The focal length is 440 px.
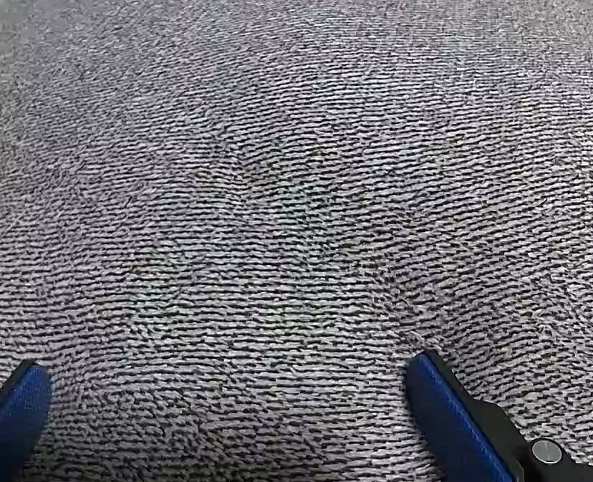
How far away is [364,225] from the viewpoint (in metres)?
0.117

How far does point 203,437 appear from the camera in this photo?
8.8 cm

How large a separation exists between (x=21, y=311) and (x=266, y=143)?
8.9cm

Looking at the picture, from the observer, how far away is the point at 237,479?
0.273 ft

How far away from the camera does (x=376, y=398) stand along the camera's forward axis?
93 mm

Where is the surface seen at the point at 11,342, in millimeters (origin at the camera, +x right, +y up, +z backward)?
(-76, -28, -98)

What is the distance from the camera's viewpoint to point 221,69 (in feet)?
0.516

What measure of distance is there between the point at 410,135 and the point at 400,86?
2.6 centimetres

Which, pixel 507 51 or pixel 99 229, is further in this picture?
pixel 507 51

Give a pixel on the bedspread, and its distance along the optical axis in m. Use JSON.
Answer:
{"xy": [266, 198], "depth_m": 0.123}

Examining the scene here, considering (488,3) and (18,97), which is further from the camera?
(488,3)

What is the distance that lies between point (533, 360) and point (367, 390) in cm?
4.3

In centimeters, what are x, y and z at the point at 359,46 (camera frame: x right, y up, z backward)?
(2.7, 7.7, -16.3)

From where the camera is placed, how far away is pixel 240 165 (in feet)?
0.426

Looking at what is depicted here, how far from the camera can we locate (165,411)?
3.58 inches

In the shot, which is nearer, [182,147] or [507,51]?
[182,147]

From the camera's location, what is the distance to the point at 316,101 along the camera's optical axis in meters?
0.145

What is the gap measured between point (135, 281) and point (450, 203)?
0.292ft
